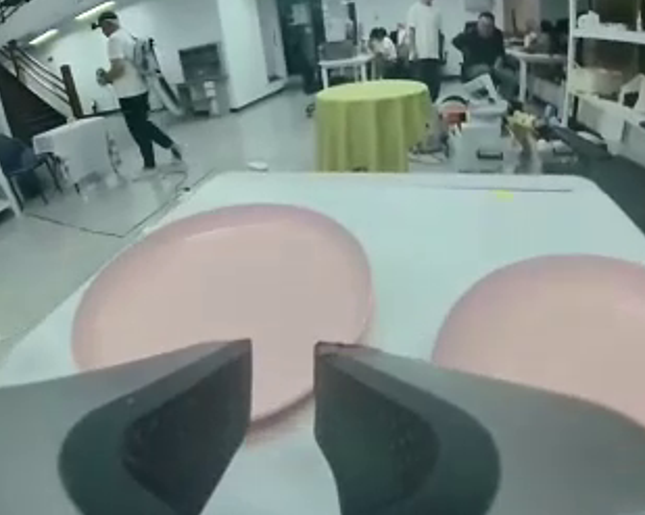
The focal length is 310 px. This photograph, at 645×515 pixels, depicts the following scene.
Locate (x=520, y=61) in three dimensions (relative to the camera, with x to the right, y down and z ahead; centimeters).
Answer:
(230.7, -204.7, 282.1)

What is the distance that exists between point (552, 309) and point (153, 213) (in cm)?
247.9

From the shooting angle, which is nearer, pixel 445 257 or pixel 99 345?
pixel 99 345

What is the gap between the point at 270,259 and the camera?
0.328 m

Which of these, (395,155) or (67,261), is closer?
(395,155)

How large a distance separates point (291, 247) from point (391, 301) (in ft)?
0.407

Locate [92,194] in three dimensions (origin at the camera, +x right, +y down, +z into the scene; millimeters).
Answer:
(-2275, -537, 2593)

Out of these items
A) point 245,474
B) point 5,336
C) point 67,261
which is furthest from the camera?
point 67,261

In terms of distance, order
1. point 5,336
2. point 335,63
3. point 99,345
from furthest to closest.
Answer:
point 335,63
point 5,336
point 99,345

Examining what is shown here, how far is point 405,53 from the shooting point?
14.236 feet

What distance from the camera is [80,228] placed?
2.090 metres

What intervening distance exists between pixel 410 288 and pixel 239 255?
0.589ft

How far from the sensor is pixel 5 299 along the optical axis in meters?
1.445

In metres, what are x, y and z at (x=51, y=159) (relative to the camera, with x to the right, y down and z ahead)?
(-2.924, -0.931, 2.539)

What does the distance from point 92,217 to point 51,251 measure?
489mm

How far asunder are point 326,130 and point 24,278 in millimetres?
2200

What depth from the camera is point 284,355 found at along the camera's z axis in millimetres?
237

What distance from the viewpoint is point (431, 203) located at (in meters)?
0.388

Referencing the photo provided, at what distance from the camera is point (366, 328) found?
24.6 cm

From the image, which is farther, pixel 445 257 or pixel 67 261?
pixel 67 261

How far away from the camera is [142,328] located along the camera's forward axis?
259 mm

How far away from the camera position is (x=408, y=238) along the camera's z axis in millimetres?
335

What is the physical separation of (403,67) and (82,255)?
5.052m
